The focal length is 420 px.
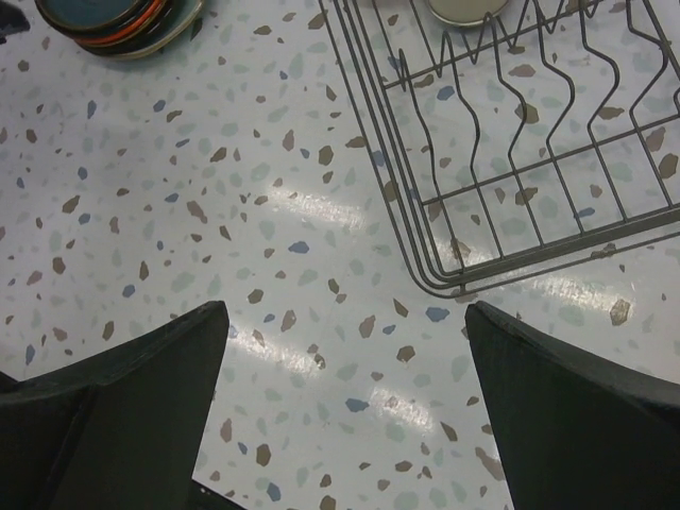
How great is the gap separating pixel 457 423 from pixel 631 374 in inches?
10.75

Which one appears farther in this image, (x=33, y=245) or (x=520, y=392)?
(x=33, y=245)

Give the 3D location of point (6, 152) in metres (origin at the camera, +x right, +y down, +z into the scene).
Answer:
(-0.399, -0.127, 0.482)

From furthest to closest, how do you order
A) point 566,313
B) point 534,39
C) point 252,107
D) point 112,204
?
point 112,204 > point 252,107 > point 534,39 > point 566,313

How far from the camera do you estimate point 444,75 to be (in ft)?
1.207

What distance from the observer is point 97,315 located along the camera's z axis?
1.397ft

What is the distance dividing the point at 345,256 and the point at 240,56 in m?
0.235

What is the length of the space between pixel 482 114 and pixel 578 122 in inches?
2.99

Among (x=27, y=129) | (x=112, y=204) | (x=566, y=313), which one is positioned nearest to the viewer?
(x=566, y=313)

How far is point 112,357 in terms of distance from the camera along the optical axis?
0.302ft

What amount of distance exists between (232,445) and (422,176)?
293mm

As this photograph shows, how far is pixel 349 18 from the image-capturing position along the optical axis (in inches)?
15.60

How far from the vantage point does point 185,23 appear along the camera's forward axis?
41.3cm

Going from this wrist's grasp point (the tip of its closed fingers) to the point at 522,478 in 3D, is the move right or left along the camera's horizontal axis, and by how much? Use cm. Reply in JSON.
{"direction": "right", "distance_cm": 4.5}

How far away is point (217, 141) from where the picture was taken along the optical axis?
1.362 ft

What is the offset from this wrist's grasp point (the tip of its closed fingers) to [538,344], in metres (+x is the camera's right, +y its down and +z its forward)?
(0.047, 0.002, -0.050)

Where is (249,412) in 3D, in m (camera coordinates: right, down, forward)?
(-0.089, 0.136, 0.375)

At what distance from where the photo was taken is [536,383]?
9.5cm

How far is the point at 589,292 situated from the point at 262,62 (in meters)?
0.363

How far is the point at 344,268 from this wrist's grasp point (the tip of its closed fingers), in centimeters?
22.0

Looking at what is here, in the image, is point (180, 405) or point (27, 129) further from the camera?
point (27, 129)

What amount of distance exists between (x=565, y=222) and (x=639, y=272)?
0.210ft

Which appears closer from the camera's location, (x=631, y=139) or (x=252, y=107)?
(x=631, y=139)

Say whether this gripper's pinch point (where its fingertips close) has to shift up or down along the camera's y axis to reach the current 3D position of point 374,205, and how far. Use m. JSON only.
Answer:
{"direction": "up", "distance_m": 0.067}

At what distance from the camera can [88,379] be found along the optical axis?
0.078m

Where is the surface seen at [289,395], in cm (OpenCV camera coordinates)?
(-5.2, 11.8, 36.8)

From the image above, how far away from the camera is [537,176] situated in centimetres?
34.0
